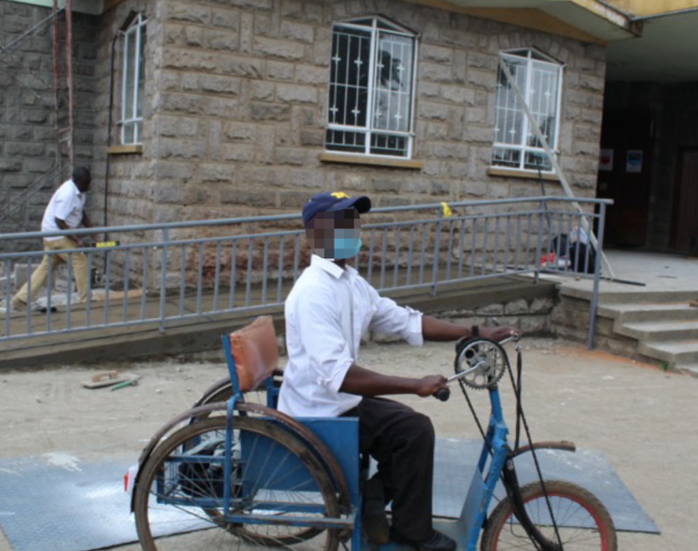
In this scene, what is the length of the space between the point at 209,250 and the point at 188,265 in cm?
30

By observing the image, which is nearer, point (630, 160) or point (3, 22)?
point (3, 22)

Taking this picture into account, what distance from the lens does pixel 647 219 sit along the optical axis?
1675cm

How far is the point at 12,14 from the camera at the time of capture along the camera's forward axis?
10981mm

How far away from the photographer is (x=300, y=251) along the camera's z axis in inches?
392

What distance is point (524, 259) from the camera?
10470mm

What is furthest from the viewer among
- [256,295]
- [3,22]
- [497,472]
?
[3,22]

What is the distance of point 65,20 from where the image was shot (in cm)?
1115

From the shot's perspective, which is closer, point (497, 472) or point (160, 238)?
point (497, 472)

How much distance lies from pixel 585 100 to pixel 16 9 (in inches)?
307

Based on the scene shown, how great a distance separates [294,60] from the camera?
384 inches

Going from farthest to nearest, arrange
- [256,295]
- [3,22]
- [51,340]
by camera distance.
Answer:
[3,22], [256,295], [51,340]

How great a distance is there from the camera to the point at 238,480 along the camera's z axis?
133 inches

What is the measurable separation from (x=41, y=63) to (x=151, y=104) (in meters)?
2.79

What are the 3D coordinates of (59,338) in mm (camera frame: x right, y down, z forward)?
(-2518, 552, 7404)

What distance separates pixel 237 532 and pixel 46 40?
9.33 m

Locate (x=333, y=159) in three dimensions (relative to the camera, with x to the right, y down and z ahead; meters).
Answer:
(-0.19, -1.38, 10.13)

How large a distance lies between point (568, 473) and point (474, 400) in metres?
1.74

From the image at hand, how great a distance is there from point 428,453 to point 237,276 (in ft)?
21.2

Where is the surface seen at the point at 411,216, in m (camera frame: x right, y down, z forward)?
(0.80, -0.74, 10.79)

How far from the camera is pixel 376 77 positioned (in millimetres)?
10490

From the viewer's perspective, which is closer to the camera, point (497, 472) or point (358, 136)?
point (497, 472)

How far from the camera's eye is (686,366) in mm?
8366
